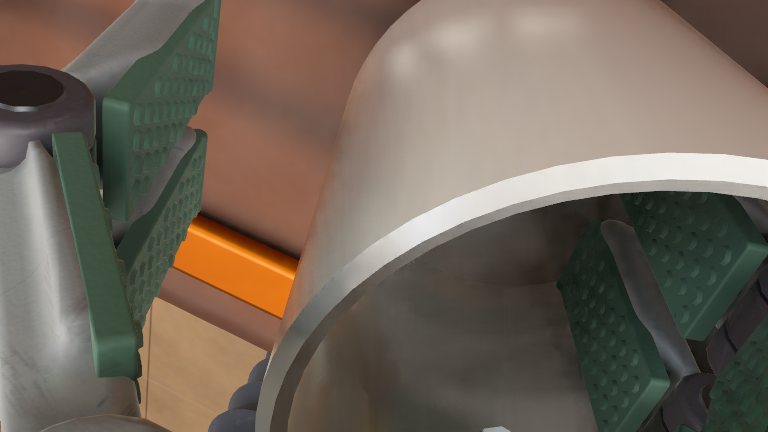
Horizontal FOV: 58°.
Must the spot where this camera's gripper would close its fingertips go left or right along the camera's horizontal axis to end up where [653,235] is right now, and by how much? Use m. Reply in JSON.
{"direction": "right", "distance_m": 0.043}

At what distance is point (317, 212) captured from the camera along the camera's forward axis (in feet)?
0.34

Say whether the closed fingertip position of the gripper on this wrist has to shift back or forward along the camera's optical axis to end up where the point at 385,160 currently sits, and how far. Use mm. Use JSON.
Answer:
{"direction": "back", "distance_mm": 48}

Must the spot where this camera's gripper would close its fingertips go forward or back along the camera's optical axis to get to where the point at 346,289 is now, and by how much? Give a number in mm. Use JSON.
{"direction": "back", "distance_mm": 63}

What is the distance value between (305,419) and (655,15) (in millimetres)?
84

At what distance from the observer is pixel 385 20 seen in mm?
179

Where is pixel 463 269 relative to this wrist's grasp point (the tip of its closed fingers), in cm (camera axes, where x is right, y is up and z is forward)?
(1.6, -2.0, 4.6)

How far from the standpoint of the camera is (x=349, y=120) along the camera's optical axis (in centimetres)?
12.5

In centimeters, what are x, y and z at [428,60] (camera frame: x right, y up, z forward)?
(0.7, 2.4, 10.9)

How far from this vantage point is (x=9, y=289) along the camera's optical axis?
0.221 ft

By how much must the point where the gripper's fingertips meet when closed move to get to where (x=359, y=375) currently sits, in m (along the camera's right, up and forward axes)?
(-0.010, -0.036, -0.006)

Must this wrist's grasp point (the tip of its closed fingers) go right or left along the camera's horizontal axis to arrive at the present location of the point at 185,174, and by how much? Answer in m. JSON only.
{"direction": "left", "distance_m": 0.043}

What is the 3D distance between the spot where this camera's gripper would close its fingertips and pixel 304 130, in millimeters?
78

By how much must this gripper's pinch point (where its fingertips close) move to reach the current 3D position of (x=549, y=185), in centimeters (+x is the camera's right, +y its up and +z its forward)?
(1.0, -0.3, -7.0)

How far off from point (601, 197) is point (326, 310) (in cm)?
11.2

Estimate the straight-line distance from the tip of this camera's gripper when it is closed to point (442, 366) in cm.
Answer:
4.4

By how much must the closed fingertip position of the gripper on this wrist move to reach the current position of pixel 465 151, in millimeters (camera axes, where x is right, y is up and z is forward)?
(4, 1, -60)

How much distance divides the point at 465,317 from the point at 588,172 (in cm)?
10.9

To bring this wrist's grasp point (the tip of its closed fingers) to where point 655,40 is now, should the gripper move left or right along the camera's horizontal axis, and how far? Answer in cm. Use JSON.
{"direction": "right", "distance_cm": 3.2}

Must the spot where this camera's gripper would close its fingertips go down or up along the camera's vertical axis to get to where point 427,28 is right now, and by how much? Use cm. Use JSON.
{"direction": "up", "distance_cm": 2.8}
